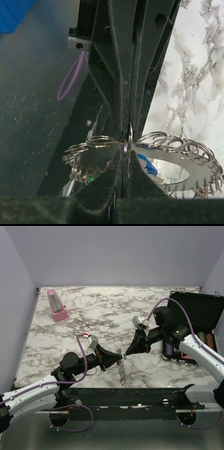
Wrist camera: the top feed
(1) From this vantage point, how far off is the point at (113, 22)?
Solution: 153 mm
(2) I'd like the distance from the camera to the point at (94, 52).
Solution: 197 mm
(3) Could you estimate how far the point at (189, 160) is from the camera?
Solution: 184 mm
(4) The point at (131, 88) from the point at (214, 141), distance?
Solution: 264 mm
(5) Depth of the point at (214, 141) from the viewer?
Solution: 369 mm
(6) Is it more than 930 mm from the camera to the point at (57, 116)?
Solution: no
